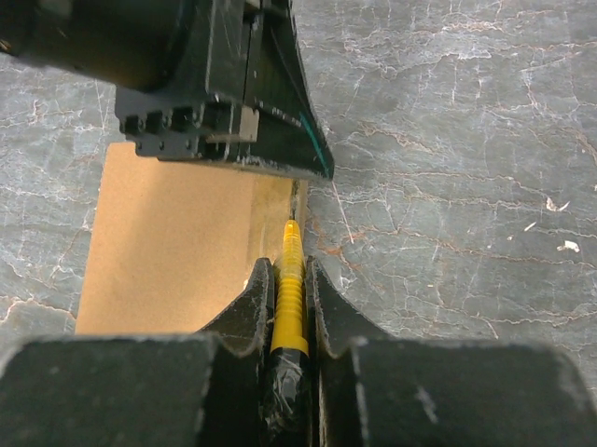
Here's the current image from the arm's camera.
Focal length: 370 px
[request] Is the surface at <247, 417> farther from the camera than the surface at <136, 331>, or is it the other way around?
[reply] The surface at <136, 331>.
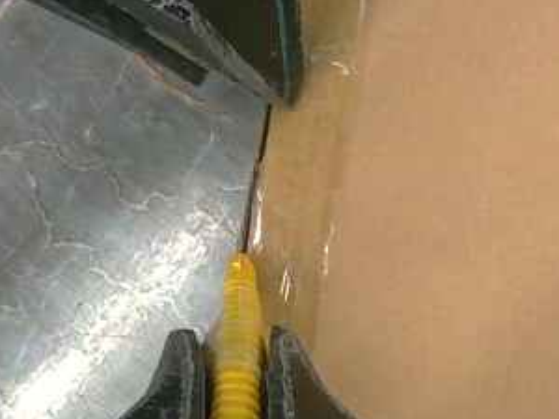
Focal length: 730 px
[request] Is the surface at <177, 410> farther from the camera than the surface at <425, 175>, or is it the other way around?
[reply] The surface at <425, 175>.
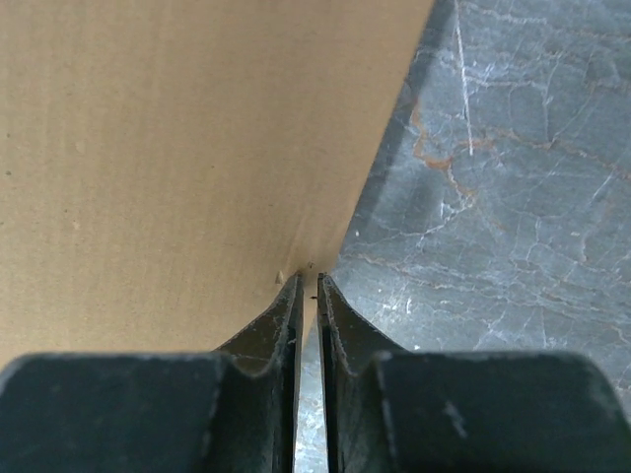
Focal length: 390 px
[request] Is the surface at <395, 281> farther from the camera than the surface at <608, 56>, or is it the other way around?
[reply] The surface at <395, 281>.
